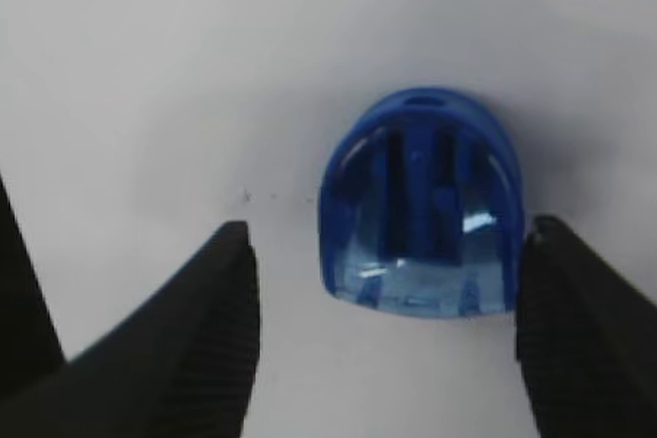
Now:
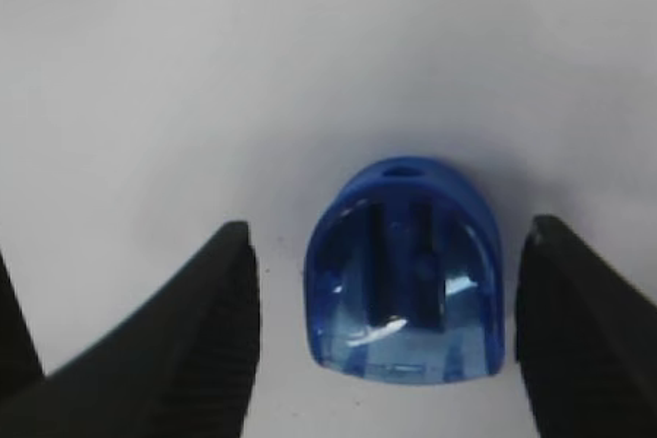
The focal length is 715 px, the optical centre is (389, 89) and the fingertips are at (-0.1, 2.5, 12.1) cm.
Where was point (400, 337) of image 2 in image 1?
[415, 270]
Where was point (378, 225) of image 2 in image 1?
[398, 154]
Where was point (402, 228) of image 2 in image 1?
[423, 158]
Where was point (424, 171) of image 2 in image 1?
[447, 101]
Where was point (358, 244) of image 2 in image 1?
[375, 174]
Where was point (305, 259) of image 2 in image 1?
[320, 191]
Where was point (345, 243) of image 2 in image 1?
[361, 173]
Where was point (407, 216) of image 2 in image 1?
[429, 145]
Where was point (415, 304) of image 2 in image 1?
[432, 236]
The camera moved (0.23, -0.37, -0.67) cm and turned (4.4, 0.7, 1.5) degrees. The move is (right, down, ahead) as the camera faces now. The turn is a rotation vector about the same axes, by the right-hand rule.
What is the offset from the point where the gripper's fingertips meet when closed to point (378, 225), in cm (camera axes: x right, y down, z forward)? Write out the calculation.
In image 1: (398, 154)
Lens distortion: small
With the camera's turn undone = (398, 154) rotated by (-4.4, -0.7, -1.5) degrees = (392, 210)
Disparity in y = 210 − 225 = -15 px
Pixels from centre = 210 − 89 = 121 px
Depth = (focal length × move down − pixels from centre × move ahead) ÷ disparity = (715 × (-0.37) − 121 × (-0.67)) ÷ (-15) = (-264.55 − (-81.07)) ÷ (-15) = -183.48 ÷ (-15) = 12.2 cm
Right of the camera = (x − centre x) × depth ÷ focal length = (378 − 389) × 12.2 ÷ 715 = -0.2 cm
Down from the camera = (y − centre y) × depth ÷ focal length = (225 − 89) × 12.2 ÷ 715 = 2.3 cm
From the fingertips = (right, down, depth) − fingertips = (-0.2, 2.3, 12.2) − (-0.1, 2.5, 12.1) = (-0.1, -0.2, 0.1) cm
Between the fingers? yes
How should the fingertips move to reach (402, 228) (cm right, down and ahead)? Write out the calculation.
In image 1: (423, 158)
Lens distortion: small
With the camera's turn undone = (423, 158) rotated by (-4.4, -0.7, -1.5) degrees = (417, 213)
Disparity in x = 417 − 402 = 15 px
Pixels from centre = 417 − 389 = 28 px
Depth = (focal length × move right − pixels from centre × move ahead) ÷ disparity = (715 × 0.23 − 28 × (-0.67)) ÷ 15 = (164.45 − (-18.76)) ÷ 15 = 183.21 ÷ 15 = 12.2 cm
Right of the camera = (x − centre x) × depth ÷ focal length = (402 − 389) × 12.2 ÷ 715 = 0.2 cm
Down from the camera = (y − centre y) × depth ÷ focal length = (228 − 89) × 12.2 ÷ 715 = 2.4 cm
From the fingertips = (right, down, depth) − fingertips = (0.2, 2.4, 12.2) − (-0.1, 2.5, 12.1) = (0.3, -0.1, 0.1) cm
Between the fingers? yes
